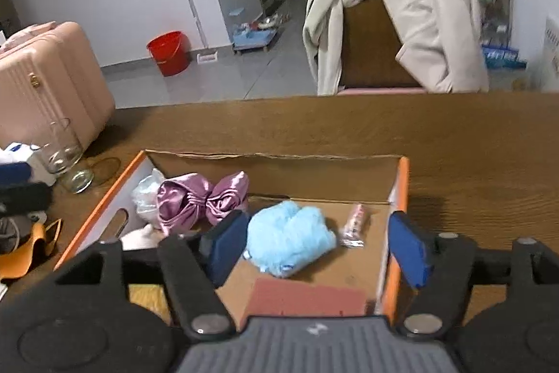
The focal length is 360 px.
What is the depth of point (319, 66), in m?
1.130
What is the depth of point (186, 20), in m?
2.812
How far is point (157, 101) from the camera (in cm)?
252.3
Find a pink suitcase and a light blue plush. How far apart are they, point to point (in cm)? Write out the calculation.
Pink suitcase: at (45, 77), depth ≈ 48.8 cm
Light blue plush: at (288, 237), depth ≈ 33.6 cm
Difference across the image ≈ 48.5 cm
Depth difference = 48.8 - 33.6 = 15.2 cm
Total distance = √(difference across the image² + depth difference²) = √(48.5² + 15.2²) = 50.8 cm
